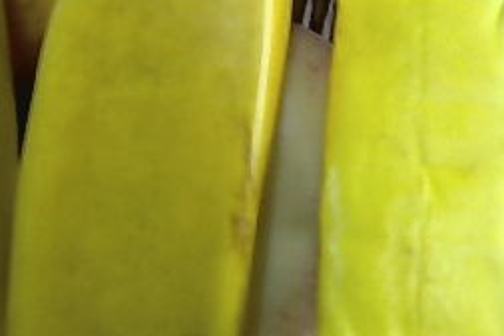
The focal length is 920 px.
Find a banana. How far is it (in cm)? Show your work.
Pixel: (168, 36)
Endpoints: (29, 125), (267, 152)
Span in pixels = sqrt((267 - 29)^2 + (152 - 125)^2) = 240 px
Actual span: about 3.8 cm
Distance from the camera = focal length * actual span / span in pixels = 920 * 3.8 / 240 = 14.6 cm
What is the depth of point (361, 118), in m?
0.147
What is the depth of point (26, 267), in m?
0.145
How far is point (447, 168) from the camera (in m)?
0.142
